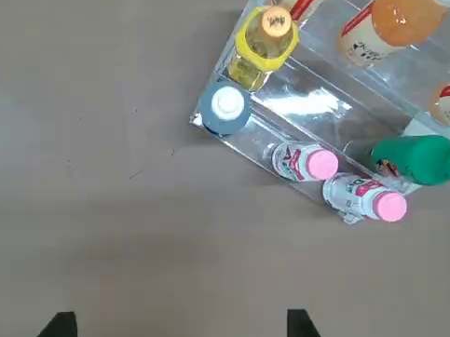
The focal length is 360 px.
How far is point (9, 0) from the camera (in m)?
0.628
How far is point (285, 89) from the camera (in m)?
0.563
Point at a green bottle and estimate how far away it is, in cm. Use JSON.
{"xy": [429, 159], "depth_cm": 43.4}
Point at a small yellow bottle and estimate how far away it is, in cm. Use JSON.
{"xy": [266, 38], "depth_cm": 35.0}
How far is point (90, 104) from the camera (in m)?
0.650
